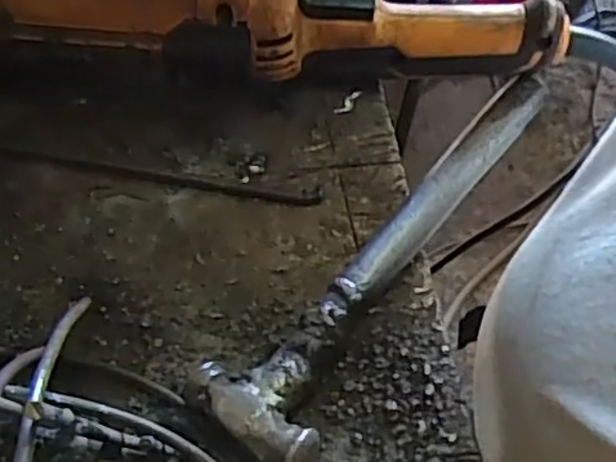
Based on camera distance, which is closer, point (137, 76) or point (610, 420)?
point (610, 420)

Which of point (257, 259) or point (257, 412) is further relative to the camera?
point (257, 259)

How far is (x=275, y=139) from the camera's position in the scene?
0.403 meters

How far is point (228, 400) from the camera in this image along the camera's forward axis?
31.5 cm

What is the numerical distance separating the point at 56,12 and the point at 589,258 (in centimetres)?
26.1

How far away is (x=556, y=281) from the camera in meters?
0.295

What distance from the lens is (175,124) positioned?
0.402 meters

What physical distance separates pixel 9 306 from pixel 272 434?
149 millimetres

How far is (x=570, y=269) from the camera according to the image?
289mm

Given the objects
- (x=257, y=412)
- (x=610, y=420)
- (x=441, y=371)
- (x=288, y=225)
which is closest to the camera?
(x=610, y=420)

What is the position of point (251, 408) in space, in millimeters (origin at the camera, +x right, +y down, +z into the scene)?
(-23, 73, 313)

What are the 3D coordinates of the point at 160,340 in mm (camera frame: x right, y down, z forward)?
(-70, 52, 355)

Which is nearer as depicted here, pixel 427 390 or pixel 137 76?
pixel 427 390

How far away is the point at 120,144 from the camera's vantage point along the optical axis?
0.400 metres

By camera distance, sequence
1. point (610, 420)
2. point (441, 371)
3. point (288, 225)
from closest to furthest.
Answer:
point (610, 420), point (441, 371), point (288, 225)

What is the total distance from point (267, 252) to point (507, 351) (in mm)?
122

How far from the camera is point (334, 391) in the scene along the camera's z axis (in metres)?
0.344

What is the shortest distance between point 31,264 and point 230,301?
10.2 centimetres

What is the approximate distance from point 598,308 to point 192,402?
167 mm

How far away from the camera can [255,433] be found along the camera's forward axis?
0.308 m

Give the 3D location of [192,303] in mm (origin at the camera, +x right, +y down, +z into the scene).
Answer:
(-56, 35, 364)

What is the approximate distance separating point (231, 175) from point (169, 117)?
4.7 cm

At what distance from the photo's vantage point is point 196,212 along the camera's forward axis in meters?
0.386
